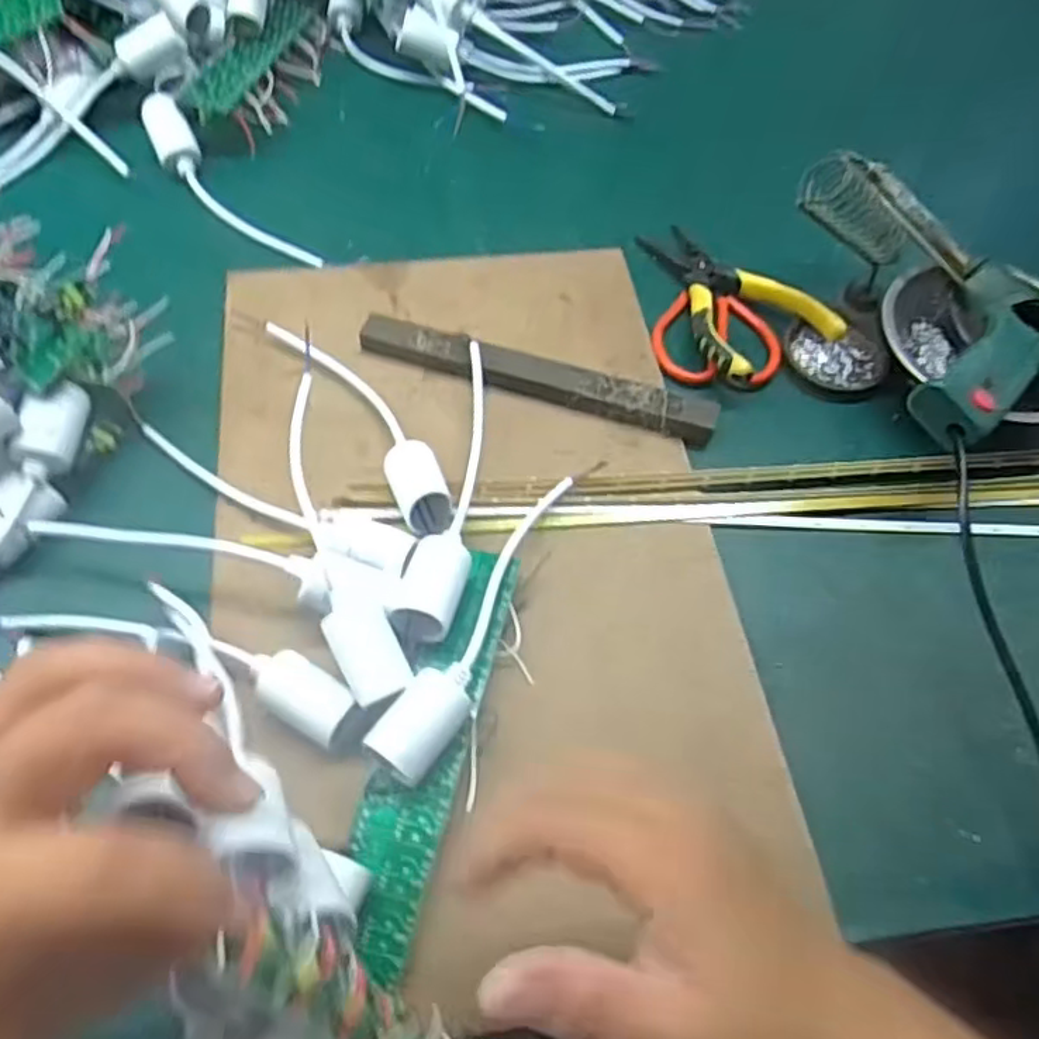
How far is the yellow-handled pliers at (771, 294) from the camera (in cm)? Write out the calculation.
Edges: (651, 247), (839, 342)
True size parallel to the image plane ≈ 13.5 cm
Size in the image = √((839 - 651)² + (342 - 247)²) = 211 px
Focal length ≈ 800 px
Depth = focal length × true size / size in the image = 800 × 13.5 / 211 = 51.2 cm
